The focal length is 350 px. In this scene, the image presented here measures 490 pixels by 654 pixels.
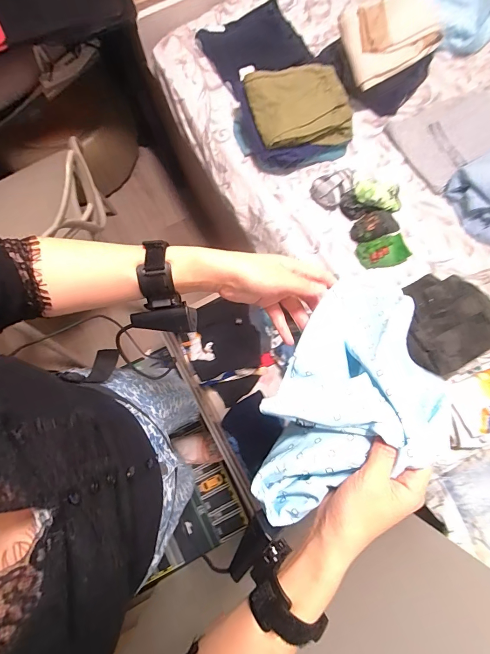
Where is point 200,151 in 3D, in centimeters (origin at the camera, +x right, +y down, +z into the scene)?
(-12.1, -49.3, 102.4)

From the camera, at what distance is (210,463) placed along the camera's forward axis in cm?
138.6

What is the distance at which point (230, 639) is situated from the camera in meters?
0.291

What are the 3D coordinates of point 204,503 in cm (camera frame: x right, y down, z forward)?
(-15.3, 70.6, 137.7)

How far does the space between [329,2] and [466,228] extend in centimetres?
76.3

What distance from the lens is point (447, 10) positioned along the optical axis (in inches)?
37.71

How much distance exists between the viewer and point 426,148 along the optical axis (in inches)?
36.61

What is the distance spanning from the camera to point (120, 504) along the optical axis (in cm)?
30.2

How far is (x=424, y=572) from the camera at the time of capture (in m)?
0.569

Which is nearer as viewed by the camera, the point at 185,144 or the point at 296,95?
the point at 296,95

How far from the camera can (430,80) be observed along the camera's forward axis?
38.80 inches

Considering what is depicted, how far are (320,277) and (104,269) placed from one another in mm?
232

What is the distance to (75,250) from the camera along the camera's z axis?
36.7 centimetres

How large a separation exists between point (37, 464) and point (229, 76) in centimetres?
106.8

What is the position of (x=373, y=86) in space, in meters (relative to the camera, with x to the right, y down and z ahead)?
(0.329, -0.605, 0.899)

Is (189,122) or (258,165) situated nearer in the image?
(258,165)

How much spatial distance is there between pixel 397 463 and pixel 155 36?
4.399 feet

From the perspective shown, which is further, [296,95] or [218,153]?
[218,153]

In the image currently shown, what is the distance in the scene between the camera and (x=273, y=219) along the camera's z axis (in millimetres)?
906

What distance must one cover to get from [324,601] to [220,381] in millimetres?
854

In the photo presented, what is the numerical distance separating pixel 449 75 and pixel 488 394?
0.894 metres

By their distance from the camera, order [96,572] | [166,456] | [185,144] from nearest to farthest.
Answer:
[96,572] < [166,456] < [185,144]

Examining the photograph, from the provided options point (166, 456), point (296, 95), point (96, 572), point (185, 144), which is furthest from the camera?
point (185, 144)
